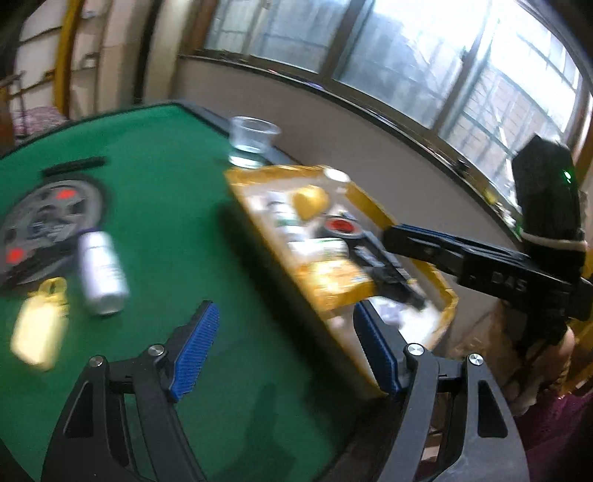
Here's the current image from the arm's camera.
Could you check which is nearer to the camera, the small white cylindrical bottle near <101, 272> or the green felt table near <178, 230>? small white cylindrical bottle
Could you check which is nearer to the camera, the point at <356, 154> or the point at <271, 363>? point at <271, 363>
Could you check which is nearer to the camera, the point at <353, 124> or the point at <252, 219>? point at <252, 219>
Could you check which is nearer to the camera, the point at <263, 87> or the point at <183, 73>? point at <263, 87>
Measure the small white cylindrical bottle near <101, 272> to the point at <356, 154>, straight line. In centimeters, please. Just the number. 101.6
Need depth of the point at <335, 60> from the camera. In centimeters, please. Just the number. 86.0
